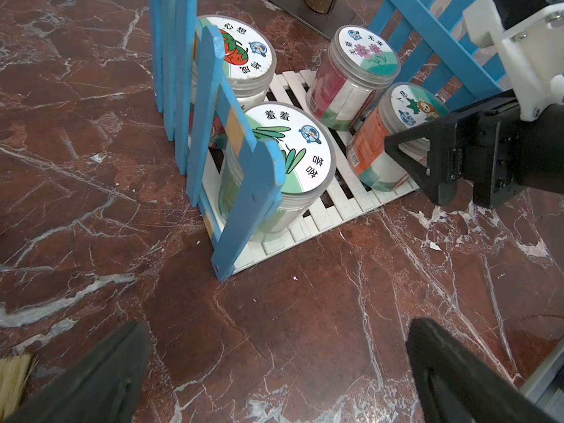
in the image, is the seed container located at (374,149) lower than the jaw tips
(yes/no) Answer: No
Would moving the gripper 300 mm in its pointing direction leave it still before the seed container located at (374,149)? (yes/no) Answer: No
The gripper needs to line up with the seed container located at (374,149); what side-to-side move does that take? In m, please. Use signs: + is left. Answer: -0.104
